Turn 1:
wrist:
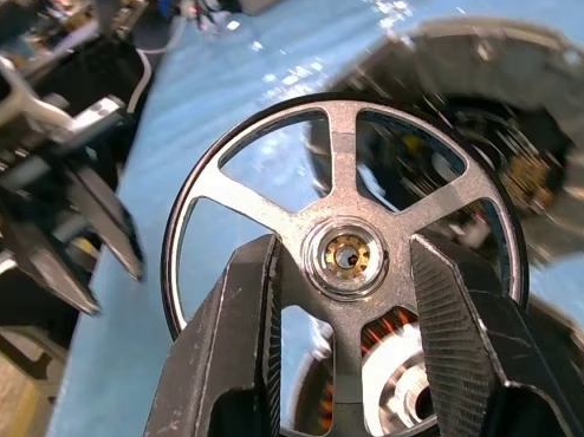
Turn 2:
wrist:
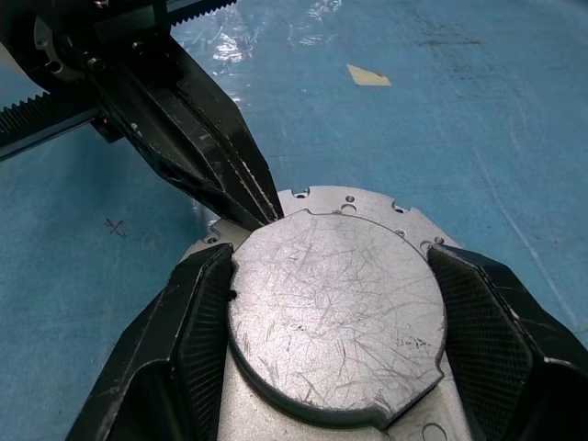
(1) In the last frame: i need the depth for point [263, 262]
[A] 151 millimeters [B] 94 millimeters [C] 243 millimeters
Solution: [B] 94 millimeters
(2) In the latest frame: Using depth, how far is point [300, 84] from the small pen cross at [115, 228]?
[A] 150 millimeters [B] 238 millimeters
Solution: [A] 150 millimeters
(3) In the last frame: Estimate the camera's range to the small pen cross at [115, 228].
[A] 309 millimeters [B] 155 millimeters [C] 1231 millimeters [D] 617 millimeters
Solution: [B] 155 millimeters
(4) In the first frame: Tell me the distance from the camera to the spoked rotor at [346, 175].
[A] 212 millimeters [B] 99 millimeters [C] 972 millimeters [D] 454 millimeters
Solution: [B] 99 millimeters
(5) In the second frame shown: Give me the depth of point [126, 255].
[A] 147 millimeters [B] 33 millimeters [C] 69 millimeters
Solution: [A] 147 millimeters
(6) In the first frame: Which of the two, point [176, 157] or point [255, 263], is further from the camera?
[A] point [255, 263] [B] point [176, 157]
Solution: [B] point [176, 157]
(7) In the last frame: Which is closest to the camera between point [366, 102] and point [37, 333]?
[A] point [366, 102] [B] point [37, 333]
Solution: [B] point [37, 333]
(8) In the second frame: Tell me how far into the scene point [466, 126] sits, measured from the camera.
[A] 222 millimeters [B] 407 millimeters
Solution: [A] 222 millimeters
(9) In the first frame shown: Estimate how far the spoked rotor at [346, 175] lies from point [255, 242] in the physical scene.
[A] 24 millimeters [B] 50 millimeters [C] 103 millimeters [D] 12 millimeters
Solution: [A] 24 millimeters
